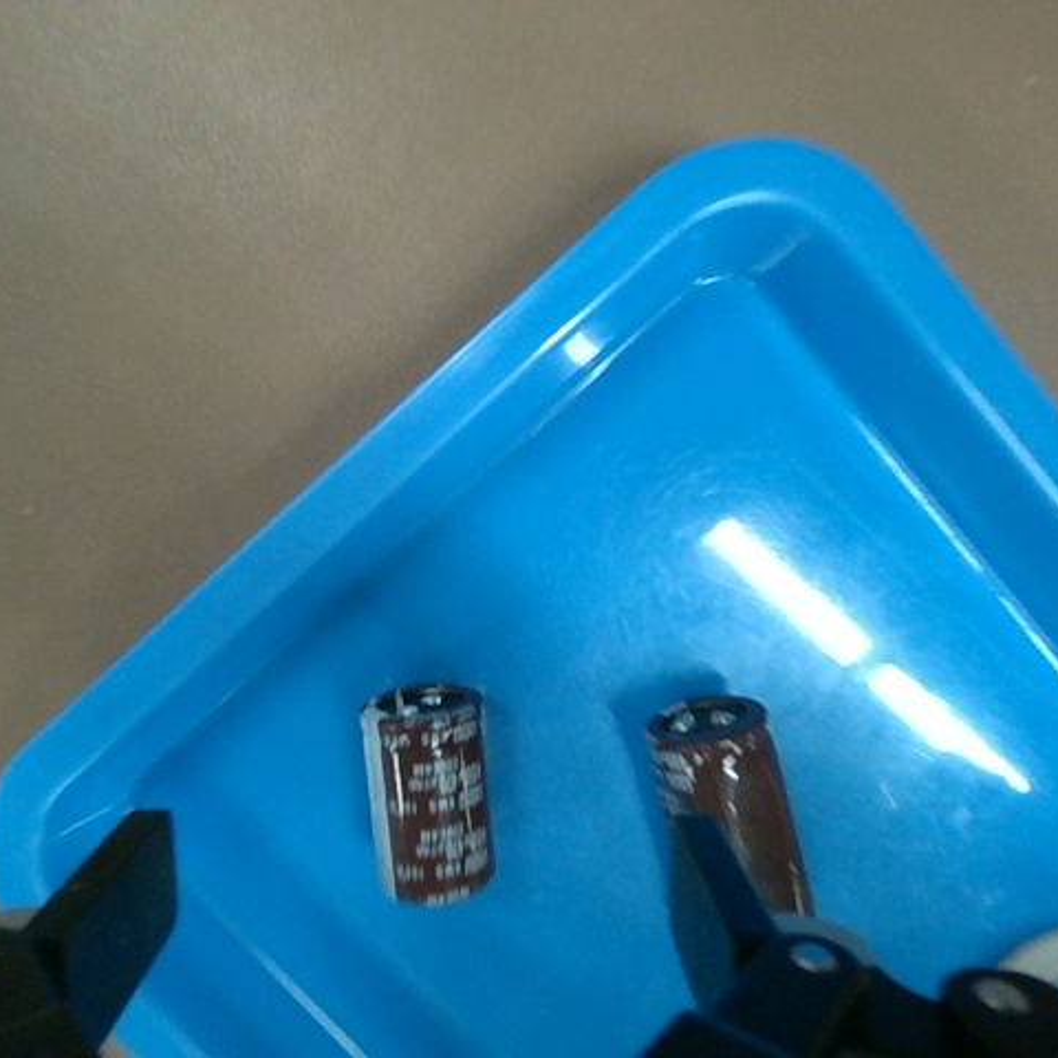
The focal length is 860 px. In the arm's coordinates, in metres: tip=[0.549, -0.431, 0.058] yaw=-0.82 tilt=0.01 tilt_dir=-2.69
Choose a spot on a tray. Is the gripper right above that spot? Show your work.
Tray: pixel (741, 457)
Spot straight below the gripper: (433, 790)
Gap right in the image ≈ 0.078 m
Gap up in the image ≈ 0.075 m
Image right, in the arm's axes = (cos(yaw), sin(yaw)) = (cos(-0.82), sin(-0.82)) = (0.682, -0.731)
Image up, in the arm's axes = (-sin(yaw), cos(yaw)) = (0.731, 0.682)
Move = gap right * image right + gap up * image up = 0.078 * (0.682, -0.731) + 0.075 * (0.731, 0.682) = (0.108, -0.006) m
New position = tip + move = (0.549, -0.431) + (0.108, -0.006) = (0.657, -0.437) m
Distance to move = sqrt(0.108^2 + (-0.006)^2) = 0.108 m
Lined up (within 0.02 m)? 0.108 >= 0.02, so no
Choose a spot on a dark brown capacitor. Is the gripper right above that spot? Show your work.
Dark brown capacitor: pixel (422, 732)
Spot straight below the gripper: (433, 790)
Gap right in the image ≈ -0.003 m
Gap up in the image ≈ 0.013 m
Image right, in the arm's axes = (cos(yaw), sin(yaw)) = (cos(-0.82), sin(-0.82)) = (0.682, -0.731)
Image up, in the arm's axes = (-sin(yaw), cos(yaw)) = (0.731, 0.682)
Move = gap right * image right + gap up * image up = -0.003 * (0.682, -0.731) + 0.013 * (0.731, 0.682) = (0.007, 0.011) m
New position = tip + move = (0.549, -0.431) + (0.007, 0.011) = (0.556, -0.420) m
Distance to move = sqrt(0.007^2 + 0.011^2) = 0.013 m
Lined up (within 0.02 m)? 0.013 < 0.02, so yes
